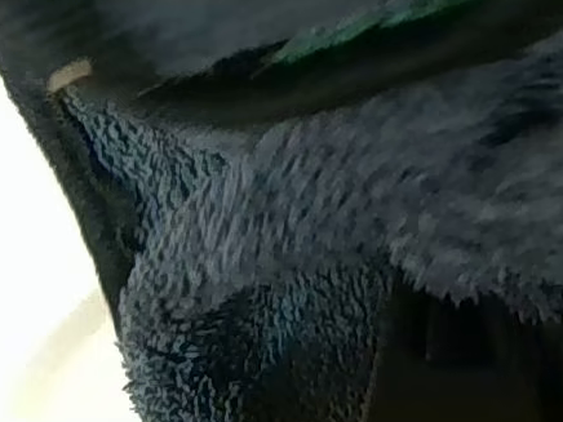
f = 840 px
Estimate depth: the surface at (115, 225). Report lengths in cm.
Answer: 11.5 cm.
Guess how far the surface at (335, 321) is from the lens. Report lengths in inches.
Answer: 4.5 in.
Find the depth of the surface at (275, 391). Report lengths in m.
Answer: 0.118 m.
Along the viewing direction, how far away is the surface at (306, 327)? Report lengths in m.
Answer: 0.115 m.
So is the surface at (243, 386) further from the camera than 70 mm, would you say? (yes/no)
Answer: Yes.
